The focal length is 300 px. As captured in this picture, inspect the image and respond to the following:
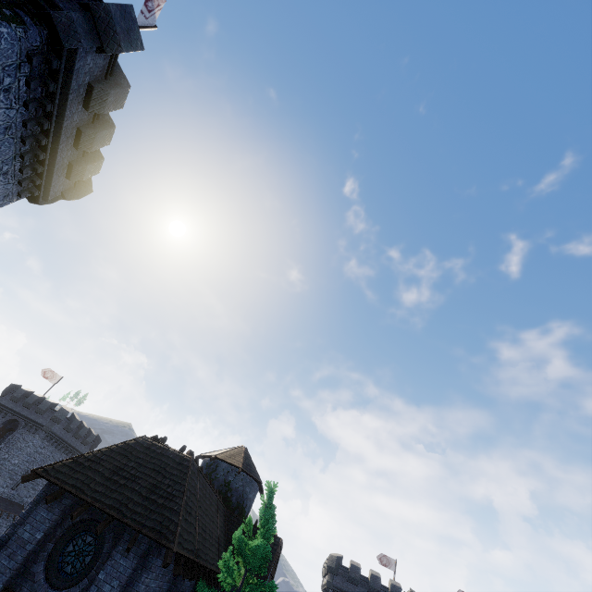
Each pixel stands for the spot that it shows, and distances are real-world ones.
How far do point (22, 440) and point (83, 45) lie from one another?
49219 millimetres

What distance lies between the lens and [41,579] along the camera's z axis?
10406 millimetres

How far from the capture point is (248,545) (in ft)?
42.7

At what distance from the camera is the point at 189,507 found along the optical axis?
13125 mm

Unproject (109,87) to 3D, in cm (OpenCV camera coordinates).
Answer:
(-790, -884, 1255)

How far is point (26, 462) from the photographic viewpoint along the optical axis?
127 feet

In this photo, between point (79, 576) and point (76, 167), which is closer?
point (79, 576)

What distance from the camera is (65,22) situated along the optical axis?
31.9 feet

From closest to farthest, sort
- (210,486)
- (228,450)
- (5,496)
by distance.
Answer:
(210,486) → (228,450) → (5,496)

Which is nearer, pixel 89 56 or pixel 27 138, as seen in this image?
pixel 89 56

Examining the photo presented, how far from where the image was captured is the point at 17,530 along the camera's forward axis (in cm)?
1133

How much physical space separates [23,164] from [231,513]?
25.1 meters

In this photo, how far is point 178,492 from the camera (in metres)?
12.8

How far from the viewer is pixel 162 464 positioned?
13.9m

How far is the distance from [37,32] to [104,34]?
2.08m

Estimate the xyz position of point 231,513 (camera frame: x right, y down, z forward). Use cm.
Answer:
(-480, 1625, 2208)

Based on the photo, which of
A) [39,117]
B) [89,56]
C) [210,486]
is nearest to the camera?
[89,56]

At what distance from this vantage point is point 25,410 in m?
41.6

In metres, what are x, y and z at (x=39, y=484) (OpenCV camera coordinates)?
(-35.77, 26.23, 41.25)

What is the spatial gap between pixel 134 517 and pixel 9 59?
16448 mm

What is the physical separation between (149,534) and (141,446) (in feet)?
15.5

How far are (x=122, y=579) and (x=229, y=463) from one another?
14.2 meters

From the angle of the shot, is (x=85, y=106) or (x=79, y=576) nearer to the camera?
(x=79, y=576)
